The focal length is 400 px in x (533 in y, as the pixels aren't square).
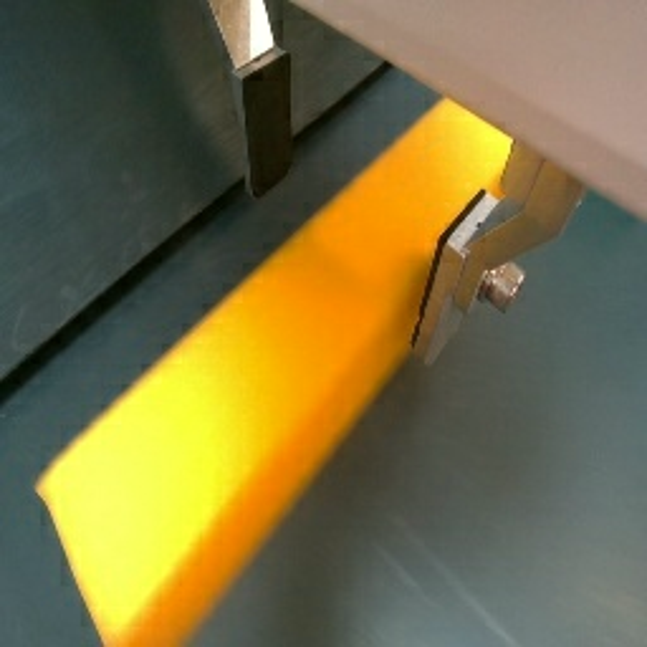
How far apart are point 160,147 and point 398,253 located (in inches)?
4.16

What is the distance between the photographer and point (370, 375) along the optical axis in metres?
0.13

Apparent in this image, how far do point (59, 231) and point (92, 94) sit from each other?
0.04 metres

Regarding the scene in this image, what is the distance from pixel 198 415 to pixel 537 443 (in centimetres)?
11.4

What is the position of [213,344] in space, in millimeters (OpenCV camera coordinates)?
(-29, 4, 114)

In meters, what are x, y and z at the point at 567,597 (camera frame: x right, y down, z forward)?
(0.074, 0.060, 0.115)

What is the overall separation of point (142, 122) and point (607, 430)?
0.20 m

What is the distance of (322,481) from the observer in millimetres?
129

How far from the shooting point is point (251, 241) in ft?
0.58

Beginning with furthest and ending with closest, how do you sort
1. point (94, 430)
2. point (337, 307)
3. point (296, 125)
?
point (296, 125)
point (337, 307)
point (94, 430)

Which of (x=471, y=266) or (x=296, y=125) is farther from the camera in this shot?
(x=296, y=125)

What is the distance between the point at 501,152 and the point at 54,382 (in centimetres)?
18.8

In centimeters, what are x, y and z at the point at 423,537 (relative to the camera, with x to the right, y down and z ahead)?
(3.3, 4.9, 12.2)

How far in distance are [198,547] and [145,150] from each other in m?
0.12

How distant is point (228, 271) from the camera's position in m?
0.17

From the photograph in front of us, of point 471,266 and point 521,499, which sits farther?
point 521,499

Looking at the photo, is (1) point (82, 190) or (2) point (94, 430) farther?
(1) point (82, 190)

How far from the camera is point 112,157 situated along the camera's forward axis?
153 millimetres

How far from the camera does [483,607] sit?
0.373ft

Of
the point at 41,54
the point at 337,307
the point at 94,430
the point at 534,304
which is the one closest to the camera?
the point at 94,430

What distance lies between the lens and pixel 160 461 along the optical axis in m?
0.09

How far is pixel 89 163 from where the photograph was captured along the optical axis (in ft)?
0.49

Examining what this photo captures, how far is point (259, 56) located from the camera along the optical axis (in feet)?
0.40
